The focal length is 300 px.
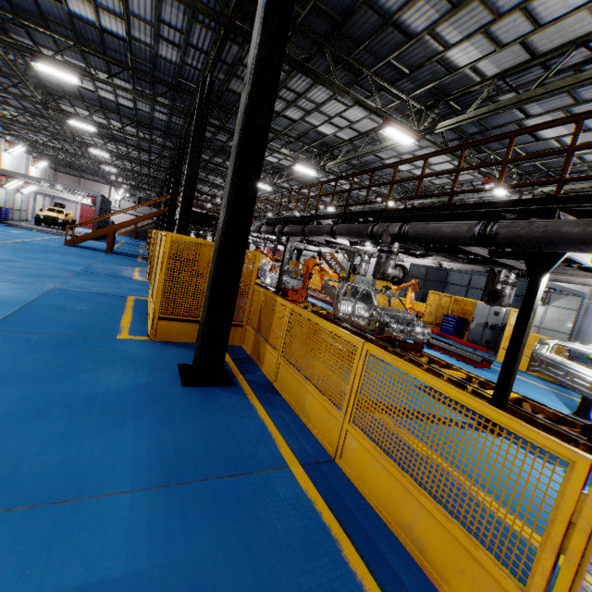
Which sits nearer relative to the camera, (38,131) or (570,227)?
(570,227)

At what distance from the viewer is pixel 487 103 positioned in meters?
10.6

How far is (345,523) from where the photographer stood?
8.91 ft

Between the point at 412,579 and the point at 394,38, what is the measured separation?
38.8ft

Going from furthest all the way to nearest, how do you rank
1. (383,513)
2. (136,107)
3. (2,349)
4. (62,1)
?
(136,107)
(62,1)
(2,349)
(383,513)

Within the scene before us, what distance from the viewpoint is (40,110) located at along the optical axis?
2244 cm

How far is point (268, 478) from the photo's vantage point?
3.05 meters

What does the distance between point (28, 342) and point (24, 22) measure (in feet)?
48.0

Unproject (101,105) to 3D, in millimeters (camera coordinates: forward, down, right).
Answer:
(18641, -11971, -12262)

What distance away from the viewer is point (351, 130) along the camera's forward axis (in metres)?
14.9

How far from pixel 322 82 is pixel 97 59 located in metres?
11.3

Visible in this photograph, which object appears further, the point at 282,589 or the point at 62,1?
the point at 62,1

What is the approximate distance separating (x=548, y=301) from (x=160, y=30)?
30.7 meters

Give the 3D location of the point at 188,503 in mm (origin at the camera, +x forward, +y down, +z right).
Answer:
(2561, 1796, -932)

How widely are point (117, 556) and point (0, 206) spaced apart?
34562 mm

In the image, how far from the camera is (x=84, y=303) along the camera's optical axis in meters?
7.65

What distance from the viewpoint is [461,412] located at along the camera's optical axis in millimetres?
5945

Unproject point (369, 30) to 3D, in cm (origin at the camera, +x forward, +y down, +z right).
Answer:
(858, -771, 213)

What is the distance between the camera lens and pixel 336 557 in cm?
237

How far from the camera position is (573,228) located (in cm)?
422

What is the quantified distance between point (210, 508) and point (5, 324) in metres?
5.49

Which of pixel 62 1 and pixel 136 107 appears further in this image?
pixel 136 107

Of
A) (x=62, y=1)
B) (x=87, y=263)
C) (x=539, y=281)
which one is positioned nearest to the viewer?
(x=539, y=281)
